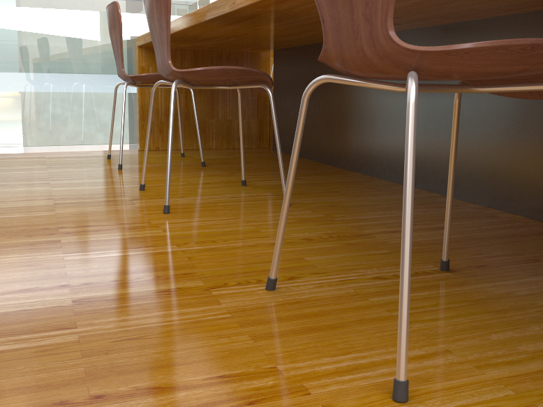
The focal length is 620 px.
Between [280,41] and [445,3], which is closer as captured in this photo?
[445,3]

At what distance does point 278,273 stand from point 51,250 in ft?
1.63

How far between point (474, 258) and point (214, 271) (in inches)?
21.3

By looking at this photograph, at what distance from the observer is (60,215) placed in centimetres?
167

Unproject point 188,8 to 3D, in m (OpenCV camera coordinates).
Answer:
(-0.46, -1.08, 3.42)

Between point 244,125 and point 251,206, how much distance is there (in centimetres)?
180

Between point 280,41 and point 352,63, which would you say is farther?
point 280,41

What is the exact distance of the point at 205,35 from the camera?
8.28 ft

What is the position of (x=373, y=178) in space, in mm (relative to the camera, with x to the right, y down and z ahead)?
(403, -99, 2436)

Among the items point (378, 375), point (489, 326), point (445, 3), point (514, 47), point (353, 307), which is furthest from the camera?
point (445, 3)

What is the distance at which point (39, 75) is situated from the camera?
10.3 feet

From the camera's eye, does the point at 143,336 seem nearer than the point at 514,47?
No

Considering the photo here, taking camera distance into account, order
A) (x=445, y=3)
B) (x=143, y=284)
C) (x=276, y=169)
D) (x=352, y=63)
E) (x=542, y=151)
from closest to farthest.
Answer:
(x=352, y=63) < (x=143, y=284) < (x=445, y=3) < (x=542, y=151) < (x=276, y=169)

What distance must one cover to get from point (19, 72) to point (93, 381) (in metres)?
2.74

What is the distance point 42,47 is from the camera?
314 centimetres

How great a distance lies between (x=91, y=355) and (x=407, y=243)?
1.40 ft

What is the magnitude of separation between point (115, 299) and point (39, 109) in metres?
2.45

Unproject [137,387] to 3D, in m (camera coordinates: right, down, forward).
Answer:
(-0.15, 0.21, 0.72)

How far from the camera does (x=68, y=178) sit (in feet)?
7.68

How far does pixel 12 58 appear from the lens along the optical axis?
309 cm

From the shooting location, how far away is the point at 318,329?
2.96 feet

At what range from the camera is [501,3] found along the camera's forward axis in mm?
1495

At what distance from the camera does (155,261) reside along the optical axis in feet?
4.07
